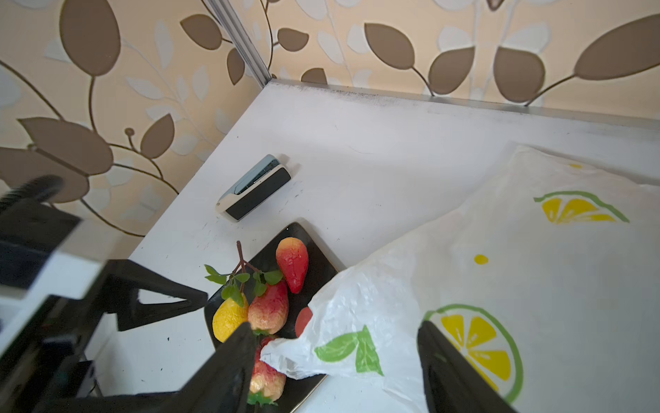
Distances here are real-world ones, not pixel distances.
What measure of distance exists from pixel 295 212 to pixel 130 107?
0.44 meters

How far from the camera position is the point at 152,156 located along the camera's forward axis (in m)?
0.58

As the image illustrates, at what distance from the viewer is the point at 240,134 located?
62.0cm

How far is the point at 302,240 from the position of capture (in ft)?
1.28

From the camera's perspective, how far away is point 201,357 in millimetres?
379

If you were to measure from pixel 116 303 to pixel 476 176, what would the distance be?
45.6cm

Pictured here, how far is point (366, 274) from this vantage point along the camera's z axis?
0.21m

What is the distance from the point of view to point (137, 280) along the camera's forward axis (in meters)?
0.21

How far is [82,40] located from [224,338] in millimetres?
562

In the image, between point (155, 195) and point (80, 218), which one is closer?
point (80, 218)

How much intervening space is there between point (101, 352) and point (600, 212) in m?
0.74

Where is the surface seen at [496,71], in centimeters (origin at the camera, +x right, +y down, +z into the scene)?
(28.1, -21.2, 38.1)

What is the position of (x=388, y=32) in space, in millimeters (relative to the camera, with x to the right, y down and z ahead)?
(110, -302, 425)

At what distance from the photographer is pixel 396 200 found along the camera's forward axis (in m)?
0.38

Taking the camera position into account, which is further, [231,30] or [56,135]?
[231,30]

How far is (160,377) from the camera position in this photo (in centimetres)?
38.8

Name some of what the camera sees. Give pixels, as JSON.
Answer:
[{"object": "thin white lemon-print plastic bag", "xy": [537, 268]}]

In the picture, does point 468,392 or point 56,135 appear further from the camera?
point 56,135
